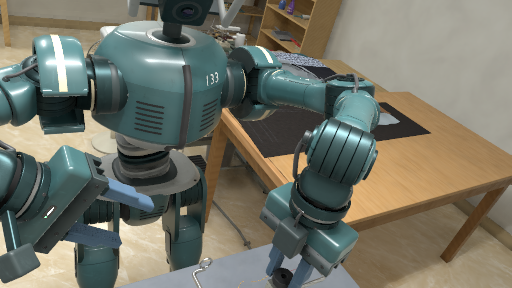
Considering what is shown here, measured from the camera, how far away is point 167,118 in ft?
2.441

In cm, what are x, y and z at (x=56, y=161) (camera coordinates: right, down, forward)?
(-20.7, 1.8, 39.1)

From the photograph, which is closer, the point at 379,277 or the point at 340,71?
the point at 379,277

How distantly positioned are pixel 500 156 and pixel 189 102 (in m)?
2.017

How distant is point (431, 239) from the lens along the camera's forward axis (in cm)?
262.4

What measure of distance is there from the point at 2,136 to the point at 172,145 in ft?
7.250

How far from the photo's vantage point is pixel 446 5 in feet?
9.781

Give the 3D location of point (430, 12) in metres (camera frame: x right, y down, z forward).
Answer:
(1.437, -1.083, 3.098)

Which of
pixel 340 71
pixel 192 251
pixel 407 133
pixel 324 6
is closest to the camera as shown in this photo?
pixel 192 251

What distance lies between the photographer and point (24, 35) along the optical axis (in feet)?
12.402

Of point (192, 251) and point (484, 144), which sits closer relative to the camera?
point (192, 251)

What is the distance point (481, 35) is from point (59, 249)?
3.091 metres

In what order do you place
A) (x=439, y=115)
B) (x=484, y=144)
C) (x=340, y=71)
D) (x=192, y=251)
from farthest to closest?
(x=340, y=71)
(x=439, y=115)
(x=484, y=144)
(x=192, y=251)

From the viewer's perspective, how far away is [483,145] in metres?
2.160

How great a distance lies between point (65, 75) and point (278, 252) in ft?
1.476

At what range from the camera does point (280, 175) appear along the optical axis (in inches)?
56.08

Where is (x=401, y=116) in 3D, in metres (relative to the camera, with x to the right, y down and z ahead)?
(0.859, -0.162, 2.221)

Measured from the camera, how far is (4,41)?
345.7 cm

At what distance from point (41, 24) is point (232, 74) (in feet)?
13.391

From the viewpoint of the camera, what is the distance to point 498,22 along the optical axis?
267.9 cm

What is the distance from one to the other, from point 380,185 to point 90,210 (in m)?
1.096

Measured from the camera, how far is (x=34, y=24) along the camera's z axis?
4012mm
